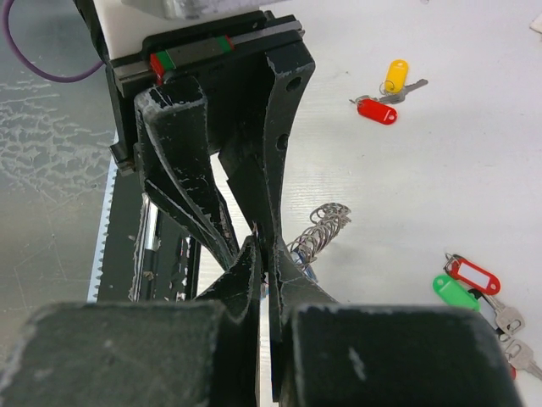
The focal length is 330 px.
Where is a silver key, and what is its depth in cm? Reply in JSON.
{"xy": [509, 320], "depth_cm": 31.9}
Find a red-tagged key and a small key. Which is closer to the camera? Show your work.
Red-tagged key: pixel (369, 108), depth ≈ 39.8 cm
Small key: pixel (520, 355), depth ≈ 31.2 cm
Comparison: 31.2 < 39.8
Closer to the camera: small key
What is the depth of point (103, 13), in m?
0.10
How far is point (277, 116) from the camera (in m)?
0.14
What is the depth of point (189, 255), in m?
0.40
